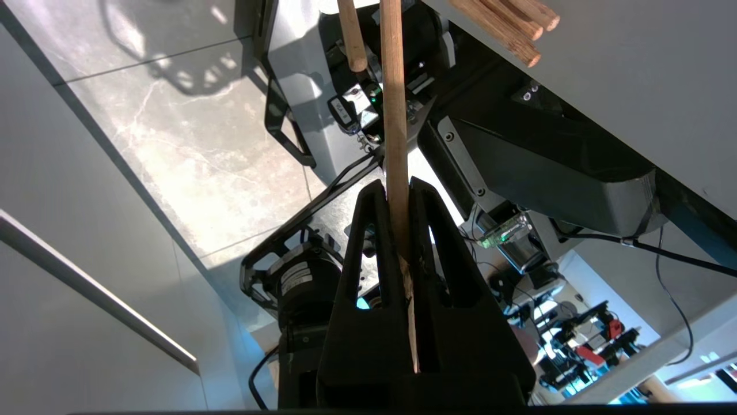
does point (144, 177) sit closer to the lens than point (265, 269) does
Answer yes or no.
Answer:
no
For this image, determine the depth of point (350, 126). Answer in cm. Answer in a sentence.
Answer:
Its depth is about 51.2 cm.
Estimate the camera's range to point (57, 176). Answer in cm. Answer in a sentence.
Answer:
That's 49.2 cm.
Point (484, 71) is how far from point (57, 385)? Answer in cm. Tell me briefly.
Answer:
approx 53.8 cm
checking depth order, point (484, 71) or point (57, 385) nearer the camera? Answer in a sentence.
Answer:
It looks like point (57, 385) is nearer.
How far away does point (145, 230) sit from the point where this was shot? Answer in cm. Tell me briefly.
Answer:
77.3 cm from the camera.
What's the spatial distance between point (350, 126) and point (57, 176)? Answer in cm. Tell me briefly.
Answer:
Roughly 39.0 cm.
